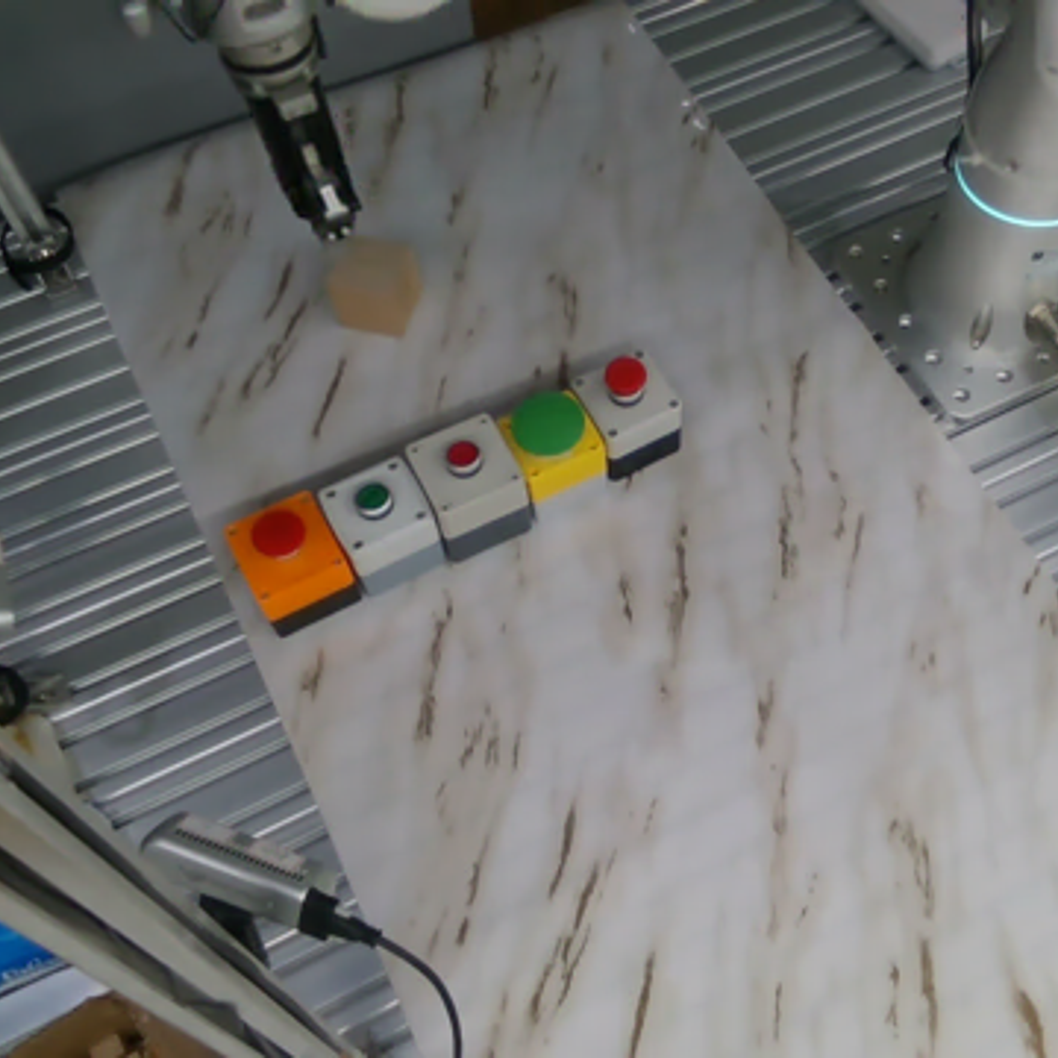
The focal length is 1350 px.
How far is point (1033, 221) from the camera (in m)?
1.089
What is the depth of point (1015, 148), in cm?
103.3
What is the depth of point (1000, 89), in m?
1.010
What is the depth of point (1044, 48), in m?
0.939
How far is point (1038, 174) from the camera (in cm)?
104.5
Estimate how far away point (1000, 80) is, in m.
1.006
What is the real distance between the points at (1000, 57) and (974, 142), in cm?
8.0
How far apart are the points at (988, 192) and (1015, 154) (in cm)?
5.0
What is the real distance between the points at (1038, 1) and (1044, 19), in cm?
1.2
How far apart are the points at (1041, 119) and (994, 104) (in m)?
0.042
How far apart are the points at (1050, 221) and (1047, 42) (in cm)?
18.7
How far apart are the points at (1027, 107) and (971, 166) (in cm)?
9.2
